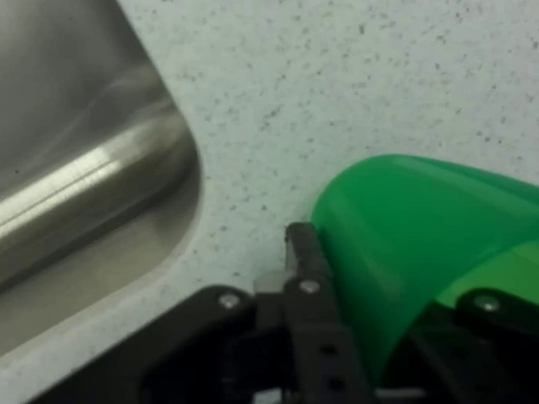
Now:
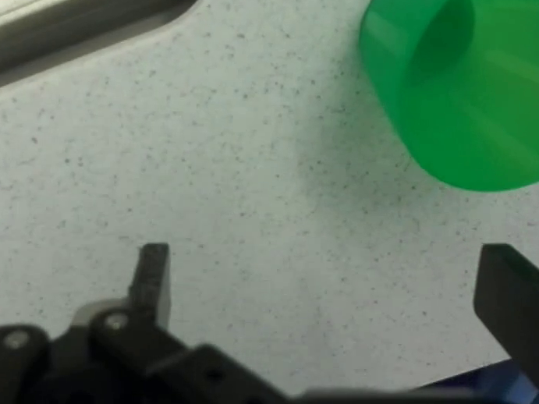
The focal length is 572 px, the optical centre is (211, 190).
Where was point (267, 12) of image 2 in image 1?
[264, 243]
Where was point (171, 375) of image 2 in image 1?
on the gripper
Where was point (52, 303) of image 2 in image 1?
out of view
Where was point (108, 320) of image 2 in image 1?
on the gripper
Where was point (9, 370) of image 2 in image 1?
on the gripper
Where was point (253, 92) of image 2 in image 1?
hidden
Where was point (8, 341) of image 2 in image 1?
on the gripper
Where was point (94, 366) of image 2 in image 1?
on the gripper
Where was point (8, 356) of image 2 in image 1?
on the gripper
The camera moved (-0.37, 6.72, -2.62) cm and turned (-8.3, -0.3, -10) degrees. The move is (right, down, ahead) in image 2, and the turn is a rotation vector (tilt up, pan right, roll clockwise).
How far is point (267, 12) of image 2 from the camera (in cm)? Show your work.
Same point in image 1: (264, 243)
Lens distortion: small
Corrected for the turn = (264, 243) rotated by (8.3, 0.3, 10) degrees = (264, 169)
Shift in y = 169 - 12 = 157 px
Pixels from centre = 169 - 190 = -21 px
Depth = (focal length * move down - pixels from centre * move ahead) / shift = (572 * 6.72 - (-21) * (-2.62)) / 157 = (3843.84 - 55.02) / 157 = 3788.82 / 157 = 24.1 cm
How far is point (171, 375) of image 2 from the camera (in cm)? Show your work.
Same point in image 1: it moves with the camera, so can't triangulate
Depth by eye: about 9.1 cm
